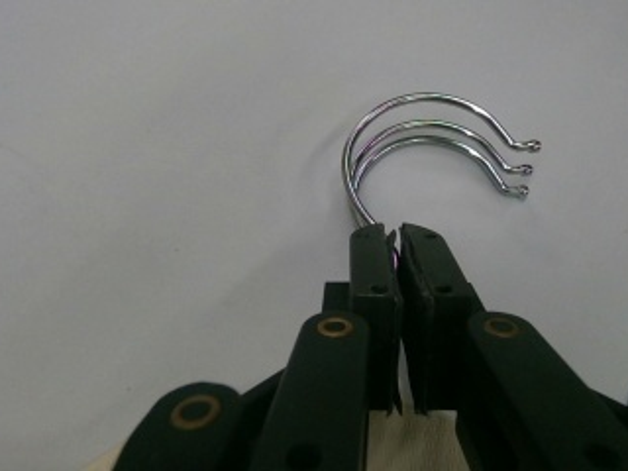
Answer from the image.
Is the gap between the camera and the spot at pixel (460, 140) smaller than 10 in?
Yep.
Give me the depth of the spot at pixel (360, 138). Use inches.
5.4 in.
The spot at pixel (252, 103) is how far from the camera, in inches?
5.7 in.
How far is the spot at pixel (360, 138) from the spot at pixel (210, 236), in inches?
2.2 in.
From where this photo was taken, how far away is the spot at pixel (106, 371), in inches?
4.5 in.
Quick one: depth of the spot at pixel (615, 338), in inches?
4.2 in.
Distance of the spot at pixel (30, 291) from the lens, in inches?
4.9 in.
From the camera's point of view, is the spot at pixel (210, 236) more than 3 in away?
Yep.
